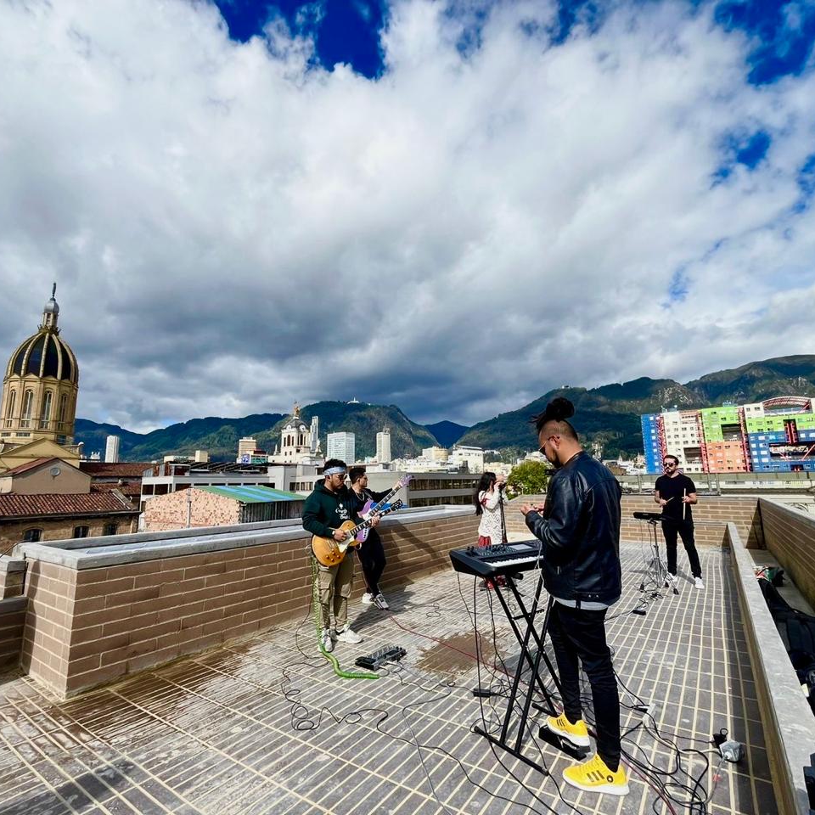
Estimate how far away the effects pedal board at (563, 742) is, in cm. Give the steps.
Opposite edges: (537, 731), (586, 756)
Physical size: about 34.0 cm
Apparent size = sqrt((586 - 537)^2 + (756 - 731)^2) = 55 px
Focal length: about 440 px
Depth = focal length * physical size / apparent size = 440 * 34.0 / 55 = 272.0 cm
